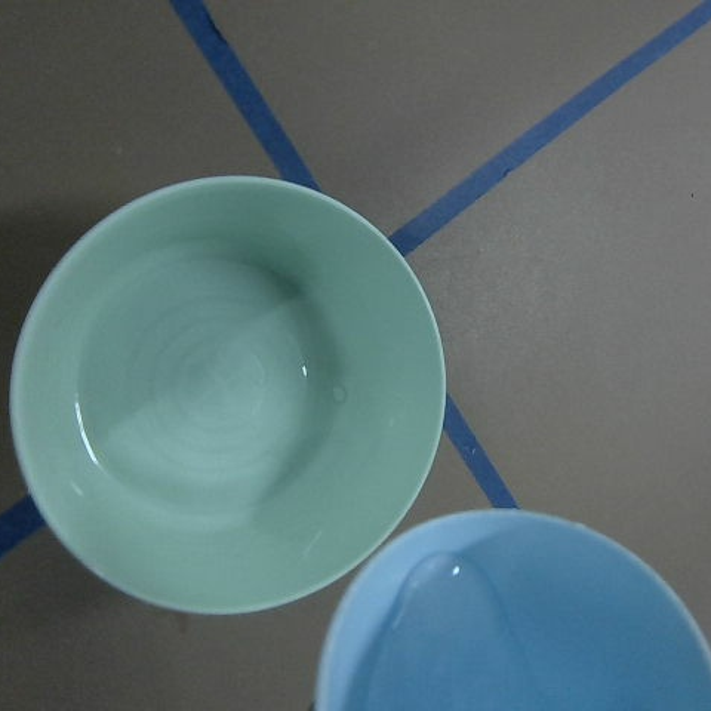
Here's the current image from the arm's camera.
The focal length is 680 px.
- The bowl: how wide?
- 11.9 centimetres
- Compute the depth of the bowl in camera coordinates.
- 22.6 centimetres
